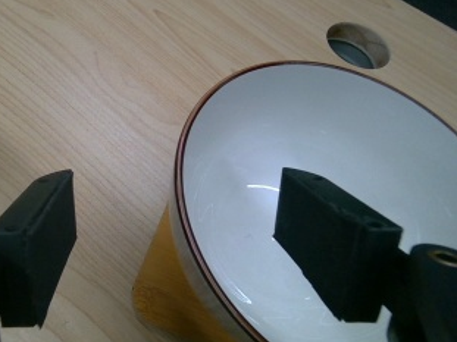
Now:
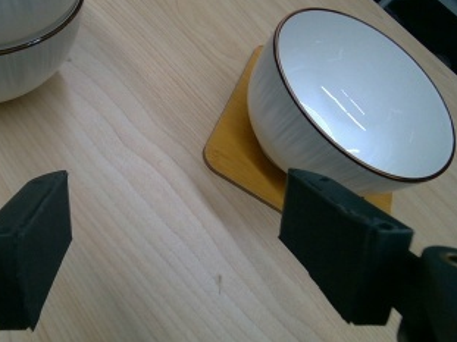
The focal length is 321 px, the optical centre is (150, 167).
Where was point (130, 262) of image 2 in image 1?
out of view
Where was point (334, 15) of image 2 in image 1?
[293, 65]
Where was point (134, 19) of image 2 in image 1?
[38, 101]
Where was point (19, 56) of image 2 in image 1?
out of view
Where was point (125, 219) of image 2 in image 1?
out of view
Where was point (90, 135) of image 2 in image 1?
out of view
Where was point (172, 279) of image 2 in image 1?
out of view
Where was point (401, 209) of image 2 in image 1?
hidden
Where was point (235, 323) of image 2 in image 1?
out of view
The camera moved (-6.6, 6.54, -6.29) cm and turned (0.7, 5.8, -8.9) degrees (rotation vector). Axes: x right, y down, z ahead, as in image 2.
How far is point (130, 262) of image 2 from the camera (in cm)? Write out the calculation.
Same point in image 1: out of view, so can't triangulate
Depth ≈ 16.4 cm
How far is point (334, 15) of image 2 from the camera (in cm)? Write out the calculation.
Same point in image 1: (293, 65)
Lens distortion: small
Without the rotation = (293, 65) rotated by (-0.7, -5.8, 8.9) degrees = (268, 93)
Shift in y = 93 − 15 = 78 px
Pixels from centre = 93 − 167 = -74 px
Depth = (focal length × move down − pixels from centre × move ahead) / shift = (321 × 6.54 − (-74) × (-6.29)) / 78 = (2099.34 − 465.46) / 78 = 1633.88 / 78 = 20.9 cm
